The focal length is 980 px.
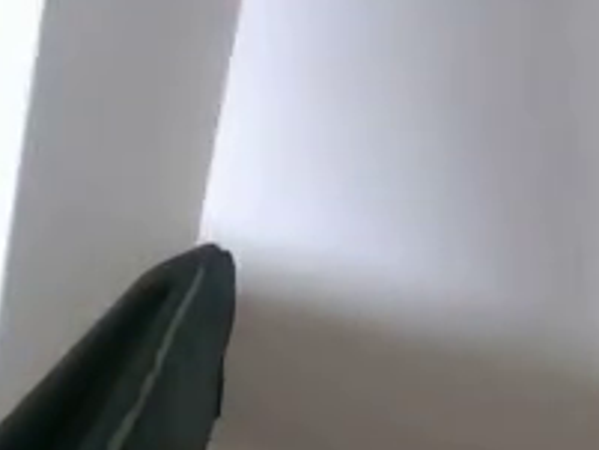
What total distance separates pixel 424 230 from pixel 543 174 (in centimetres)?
5.3

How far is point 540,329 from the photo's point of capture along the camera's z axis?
0.383 m

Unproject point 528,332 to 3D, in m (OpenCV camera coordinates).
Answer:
(0.091, 0.043, 0.384)

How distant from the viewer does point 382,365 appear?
40.1 centimetres

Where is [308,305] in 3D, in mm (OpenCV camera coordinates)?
(5, 33, 410)

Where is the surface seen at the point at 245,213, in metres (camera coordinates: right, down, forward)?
(-0.020, -0.004, 0.416)

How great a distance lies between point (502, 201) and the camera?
1.269ft

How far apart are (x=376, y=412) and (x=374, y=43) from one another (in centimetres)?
14.9

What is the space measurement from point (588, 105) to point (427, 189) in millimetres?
72

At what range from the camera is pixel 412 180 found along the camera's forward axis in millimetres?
397

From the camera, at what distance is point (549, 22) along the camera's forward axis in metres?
0.378

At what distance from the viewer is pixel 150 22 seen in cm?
35.0

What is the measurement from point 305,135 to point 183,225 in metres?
0.060

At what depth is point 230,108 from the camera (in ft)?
1.359

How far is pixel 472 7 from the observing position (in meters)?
0.387

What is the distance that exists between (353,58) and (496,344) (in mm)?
128

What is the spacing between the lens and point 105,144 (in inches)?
13.44
